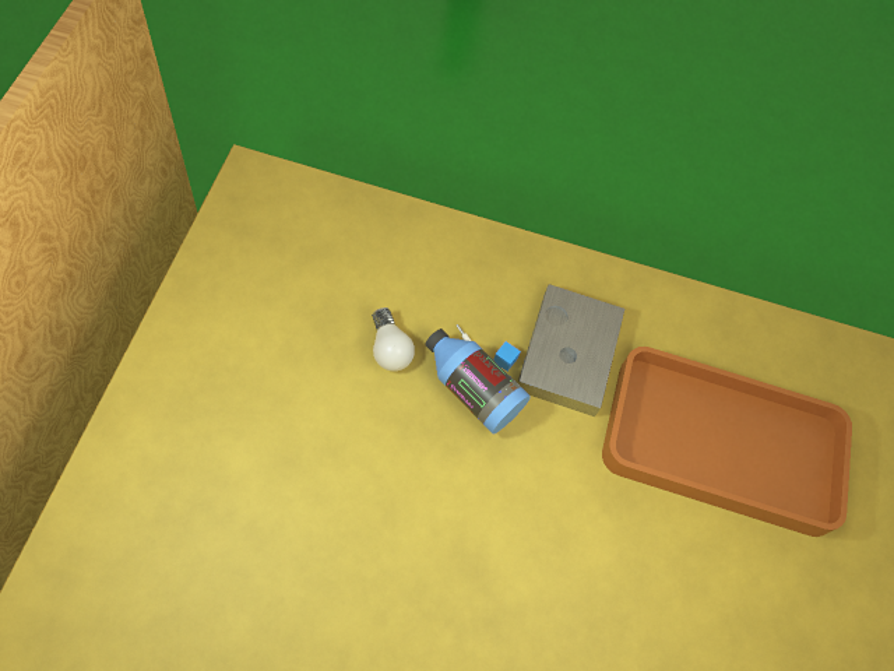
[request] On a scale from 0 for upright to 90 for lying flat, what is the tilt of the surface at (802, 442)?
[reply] about 90 degrees
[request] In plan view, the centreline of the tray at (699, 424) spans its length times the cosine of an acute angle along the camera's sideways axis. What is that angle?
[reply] about 16 degrees
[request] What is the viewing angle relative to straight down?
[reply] about 28 degrees
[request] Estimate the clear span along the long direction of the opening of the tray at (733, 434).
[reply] about 28.5 centimetres
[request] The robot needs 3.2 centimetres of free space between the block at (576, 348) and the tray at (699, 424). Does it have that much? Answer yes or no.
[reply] no
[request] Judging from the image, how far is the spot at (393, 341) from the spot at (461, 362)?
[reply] about 9.0 centimetres
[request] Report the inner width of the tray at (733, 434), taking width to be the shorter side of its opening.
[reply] about 15.6 centimetres
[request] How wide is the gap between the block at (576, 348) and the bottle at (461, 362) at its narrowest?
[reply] about 0.9 centimetres
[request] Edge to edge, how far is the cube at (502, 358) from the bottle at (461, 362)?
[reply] about 1.7 centimetres
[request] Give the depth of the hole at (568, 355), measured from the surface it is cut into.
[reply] about 1.4 centimetres
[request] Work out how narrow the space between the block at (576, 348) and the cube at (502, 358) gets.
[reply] about 0.9 centimetres
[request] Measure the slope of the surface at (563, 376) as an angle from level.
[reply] about 0 degrees
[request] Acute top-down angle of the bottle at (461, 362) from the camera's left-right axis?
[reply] about 47 degrees
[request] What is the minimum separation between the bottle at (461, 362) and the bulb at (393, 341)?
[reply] about 1.4 centimetres
